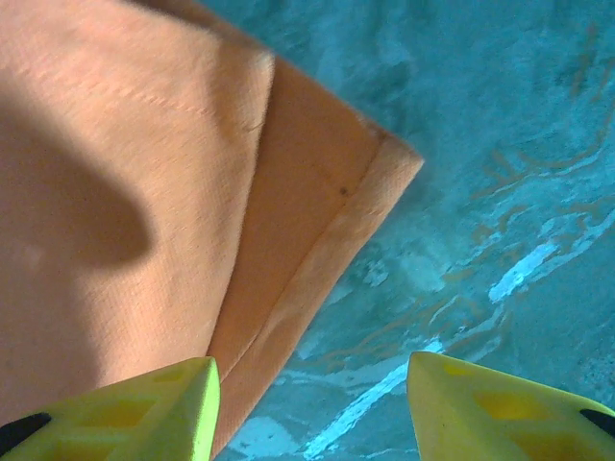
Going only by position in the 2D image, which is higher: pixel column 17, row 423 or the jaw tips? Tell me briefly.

The jaw tips are higher in the 2D image.

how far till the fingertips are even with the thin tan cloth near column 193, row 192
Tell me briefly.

Approx. 1.9 inches.

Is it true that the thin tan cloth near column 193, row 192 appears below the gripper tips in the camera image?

No.

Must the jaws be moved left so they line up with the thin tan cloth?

yes

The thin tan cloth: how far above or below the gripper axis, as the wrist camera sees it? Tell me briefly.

The thin tan cloth is 1.2 inches up.

